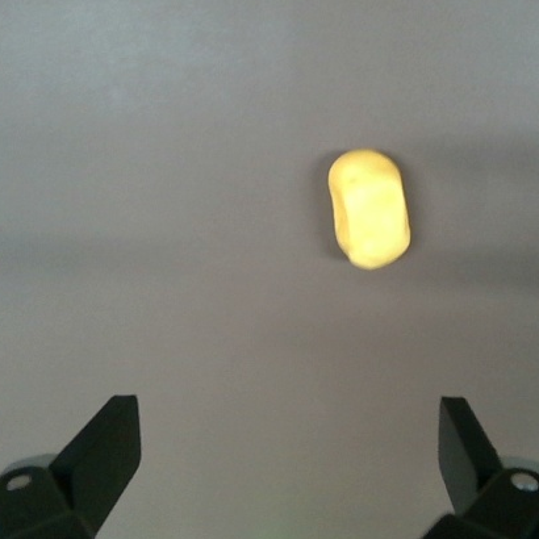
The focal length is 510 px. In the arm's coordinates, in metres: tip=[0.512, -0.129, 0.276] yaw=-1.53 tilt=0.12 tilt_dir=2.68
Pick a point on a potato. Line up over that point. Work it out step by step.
Potato: at (370, 207)
Where the gripper would land: (328, 247)
Gap right in the picture ~ 0.034 m
Gap up in the picture ~ 0.041 m
Picture right, in the arm's axes = (cos(yaw), sin(yaw)) = (cos(-1.53), sin(-1.53)) = (0.041, -0.999)
Picture up, in the arm's axes = (-sin(yaw), cos(yaw)) = (0.999, 0.041)
Move = gap right * picture right + gap up * picture up = 0.034 * (0.041, -0.999) + 0.041 * (0.999, 0.041) = (0.042, -0.032) m
New position = tip + move = (0.512, -0.129) + (0.042, -0.032) = (0.554, -0.161) m
Distance to move = sqrt(0.042**2 + (-0.032)**2) = 0.053 m
Lined up already (within 0.02 m)? 0.053 >= 0.02, so no
